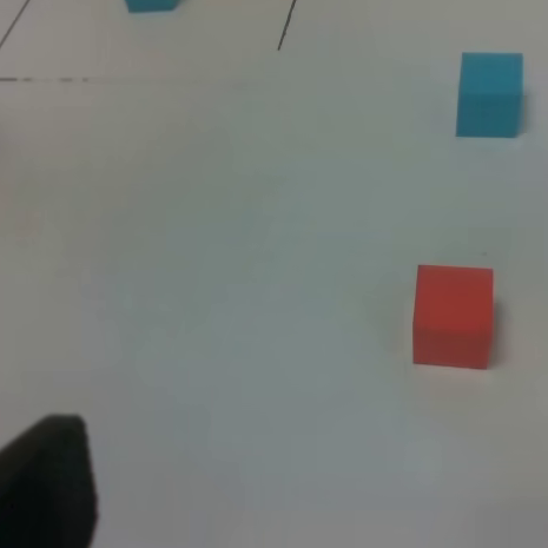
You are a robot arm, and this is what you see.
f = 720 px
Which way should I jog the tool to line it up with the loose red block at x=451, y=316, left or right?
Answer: Right
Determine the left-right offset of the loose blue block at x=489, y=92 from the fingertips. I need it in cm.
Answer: Right: 11.9 centimetres
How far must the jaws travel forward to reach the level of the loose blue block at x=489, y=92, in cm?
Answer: Approximately 37.2 centimetres
